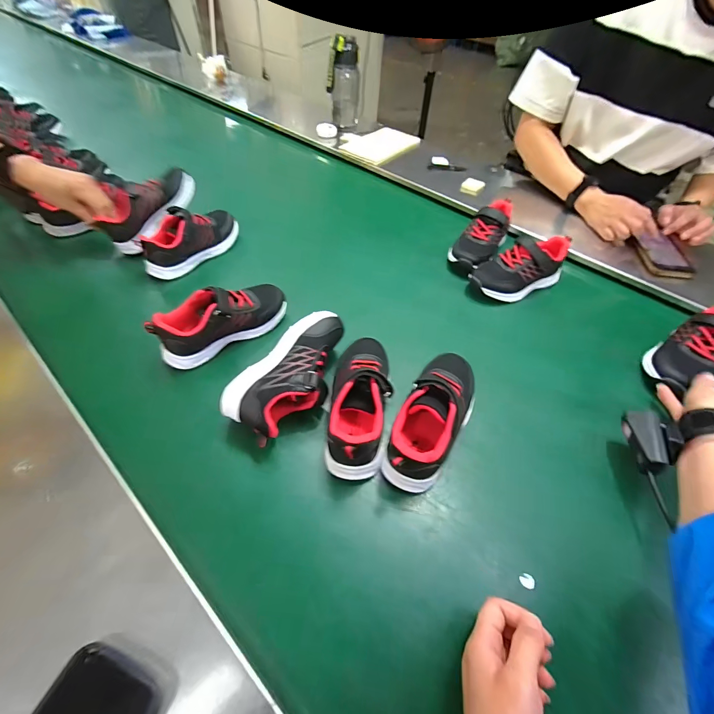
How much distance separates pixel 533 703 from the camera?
0.219 m

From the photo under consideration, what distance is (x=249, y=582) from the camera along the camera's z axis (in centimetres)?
32.6

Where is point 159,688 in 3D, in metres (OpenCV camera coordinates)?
(-0.151, 0.253, 0.261)

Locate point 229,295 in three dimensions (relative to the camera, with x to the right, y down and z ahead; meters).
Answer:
(-0.177, -0.085, 0.476)

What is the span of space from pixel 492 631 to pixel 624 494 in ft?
0.811

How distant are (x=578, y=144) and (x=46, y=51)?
268.3cm

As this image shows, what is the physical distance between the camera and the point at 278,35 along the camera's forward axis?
6.148 ft

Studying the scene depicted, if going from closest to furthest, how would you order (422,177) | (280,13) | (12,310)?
(12,310)
(422,177)
(280,13)

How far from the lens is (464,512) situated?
379 mm

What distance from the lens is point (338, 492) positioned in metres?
0.393

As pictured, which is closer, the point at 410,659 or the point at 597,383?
the point at 410,659

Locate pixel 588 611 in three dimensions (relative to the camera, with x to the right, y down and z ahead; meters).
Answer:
(0.226, 0.248, 0.334)

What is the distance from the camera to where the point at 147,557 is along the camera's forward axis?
1.063 ft

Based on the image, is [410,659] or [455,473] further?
[455,473]

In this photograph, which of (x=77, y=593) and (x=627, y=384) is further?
(x=627, y=384)

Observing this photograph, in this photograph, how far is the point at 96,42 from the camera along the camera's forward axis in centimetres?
152.7

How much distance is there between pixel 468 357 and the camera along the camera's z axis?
1.715ft

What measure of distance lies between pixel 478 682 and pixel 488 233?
0.616 m

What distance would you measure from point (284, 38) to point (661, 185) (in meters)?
2.052

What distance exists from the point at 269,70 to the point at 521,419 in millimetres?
2460

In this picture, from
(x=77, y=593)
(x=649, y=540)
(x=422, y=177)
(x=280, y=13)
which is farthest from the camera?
(x=280, y=13)

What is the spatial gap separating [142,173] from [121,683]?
3.609 ft

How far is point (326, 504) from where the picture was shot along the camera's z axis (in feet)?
1.260
